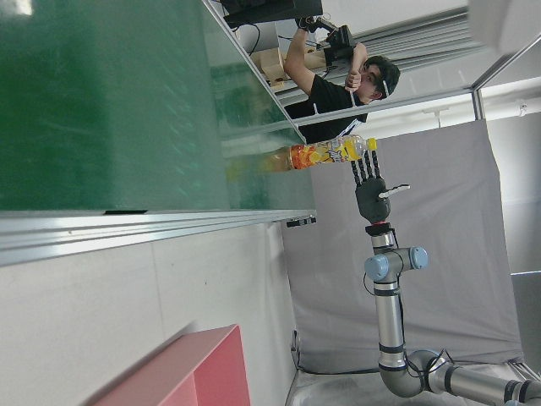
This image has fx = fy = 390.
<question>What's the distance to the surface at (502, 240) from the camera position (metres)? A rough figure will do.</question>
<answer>approximately 1.60 metres</answer>
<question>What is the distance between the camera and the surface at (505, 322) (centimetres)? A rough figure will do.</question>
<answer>approximately 160 centimetres</answer>
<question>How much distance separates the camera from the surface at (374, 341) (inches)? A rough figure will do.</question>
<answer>approximately 67 inches</answer>
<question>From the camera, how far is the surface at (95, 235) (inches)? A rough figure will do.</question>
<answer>approximately 8 inches</answer>
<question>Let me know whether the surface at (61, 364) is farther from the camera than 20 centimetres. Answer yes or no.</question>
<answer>yes</answer>
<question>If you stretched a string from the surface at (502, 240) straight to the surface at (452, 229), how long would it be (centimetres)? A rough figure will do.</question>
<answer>approximately 20 centimetres</answer>
